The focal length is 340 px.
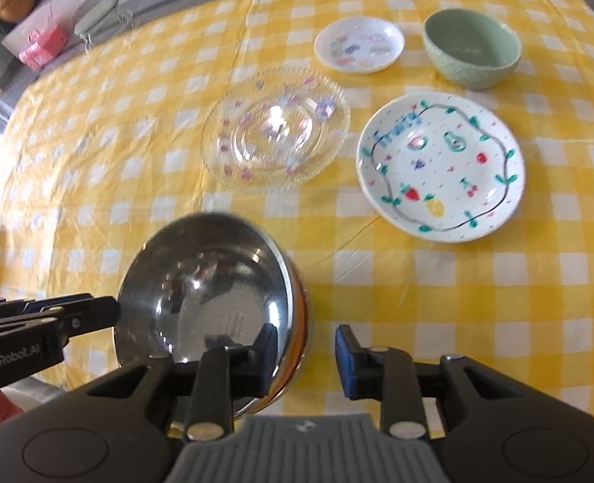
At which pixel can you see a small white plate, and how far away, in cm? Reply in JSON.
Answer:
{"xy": [358, 45], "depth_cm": 33.5}

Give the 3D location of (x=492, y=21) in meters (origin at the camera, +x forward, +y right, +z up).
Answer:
(0.253, 0.195, 0.224)

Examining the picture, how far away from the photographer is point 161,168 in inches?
13.80

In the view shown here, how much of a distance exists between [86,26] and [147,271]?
1572mm

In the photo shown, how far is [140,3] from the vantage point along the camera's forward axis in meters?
1.33

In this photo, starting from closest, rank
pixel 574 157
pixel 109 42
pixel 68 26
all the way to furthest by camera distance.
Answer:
1. pixel 574 157
2. pixel 109 42
3. pixel 68 26

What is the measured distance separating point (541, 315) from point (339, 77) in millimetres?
295

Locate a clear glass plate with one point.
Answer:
(276, 130)

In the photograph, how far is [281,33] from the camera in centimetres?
37.5

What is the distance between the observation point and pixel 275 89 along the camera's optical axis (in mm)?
337

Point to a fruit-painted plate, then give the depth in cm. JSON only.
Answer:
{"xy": [441, 167], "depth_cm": 26.7}

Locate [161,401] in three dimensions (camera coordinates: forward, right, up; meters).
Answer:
(0.070, -0.032, -0.037)

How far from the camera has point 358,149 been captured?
281 mm

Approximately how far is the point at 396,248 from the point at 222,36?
1.202 ft

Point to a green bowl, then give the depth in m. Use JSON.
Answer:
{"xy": [471, 47], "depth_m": 0.284}

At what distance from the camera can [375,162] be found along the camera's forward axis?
0.28 metres

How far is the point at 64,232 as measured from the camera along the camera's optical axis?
36.8 cm

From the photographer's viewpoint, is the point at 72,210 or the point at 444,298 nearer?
the point at 444,298

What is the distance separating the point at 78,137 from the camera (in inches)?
16.59

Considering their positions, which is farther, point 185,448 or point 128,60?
point 128,60

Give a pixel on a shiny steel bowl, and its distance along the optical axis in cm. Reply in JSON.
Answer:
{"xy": [207, 290], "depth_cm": 19.6}

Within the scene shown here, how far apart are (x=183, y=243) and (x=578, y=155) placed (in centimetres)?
35.0
